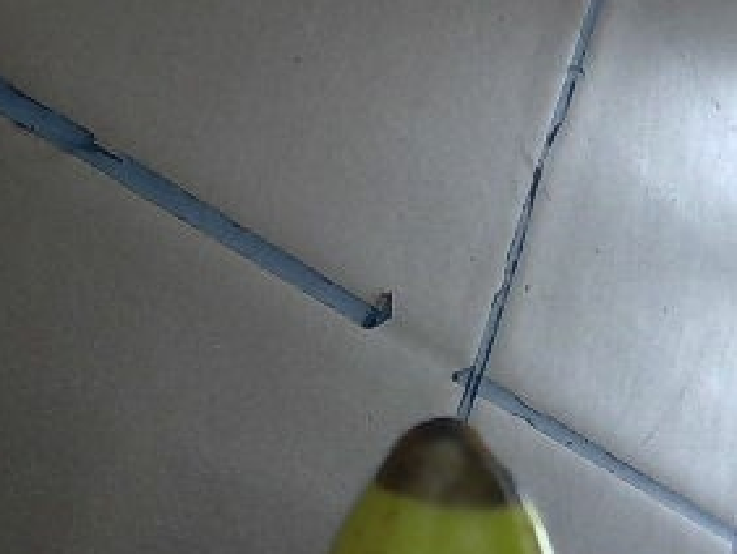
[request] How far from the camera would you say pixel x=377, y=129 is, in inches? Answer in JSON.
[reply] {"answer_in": 20.5}
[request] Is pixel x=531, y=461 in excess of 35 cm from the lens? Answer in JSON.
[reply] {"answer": true}
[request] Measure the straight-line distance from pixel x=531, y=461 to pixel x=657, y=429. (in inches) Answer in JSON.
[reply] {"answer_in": 6.0}
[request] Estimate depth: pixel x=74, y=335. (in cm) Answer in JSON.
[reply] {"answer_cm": 41.1}
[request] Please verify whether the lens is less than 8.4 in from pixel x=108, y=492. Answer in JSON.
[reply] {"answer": false}
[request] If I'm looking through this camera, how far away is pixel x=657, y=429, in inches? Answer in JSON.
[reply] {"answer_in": 30.8}
